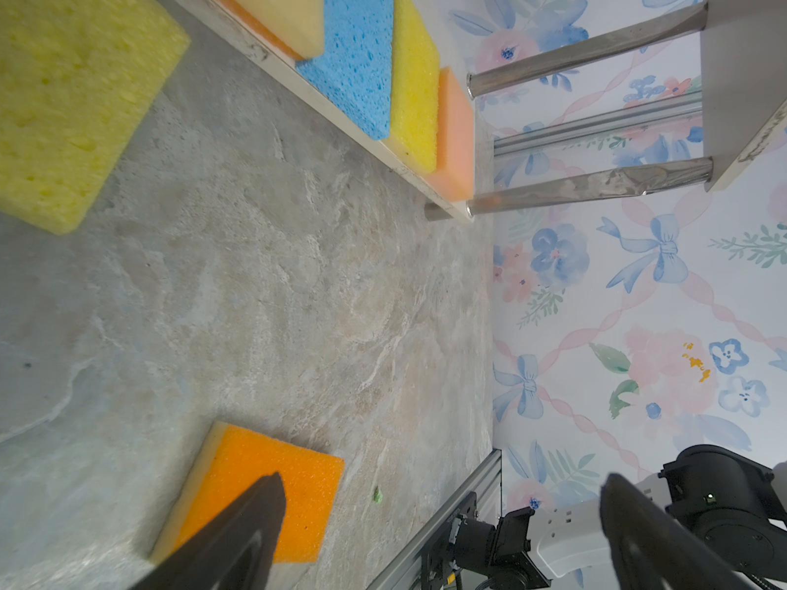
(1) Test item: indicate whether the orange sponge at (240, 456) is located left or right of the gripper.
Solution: left
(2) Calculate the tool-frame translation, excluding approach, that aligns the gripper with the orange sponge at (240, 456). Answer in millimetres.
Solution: left 124 millimetres, then down 85 millimetres
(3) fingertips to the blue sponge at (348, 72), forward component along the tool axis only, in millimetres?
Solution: 191 millimetres
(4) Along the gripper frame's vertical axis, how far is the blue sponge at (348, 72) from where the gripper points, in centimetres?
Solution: up 11.7 centimetres
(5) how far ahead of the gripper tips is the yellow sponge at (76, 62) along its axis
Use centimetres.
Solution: 11.5 centimetres
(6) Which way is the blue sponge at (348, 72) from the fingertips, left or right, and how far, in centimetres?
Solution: left 5.6 centimetres
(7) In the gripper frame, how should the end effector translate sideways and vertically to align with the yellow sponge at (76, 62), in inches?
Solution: left 6.2 inches, then up 4.4 inches
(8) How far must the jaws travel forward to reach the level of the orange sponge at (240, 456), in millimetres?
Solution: 85 millimetres
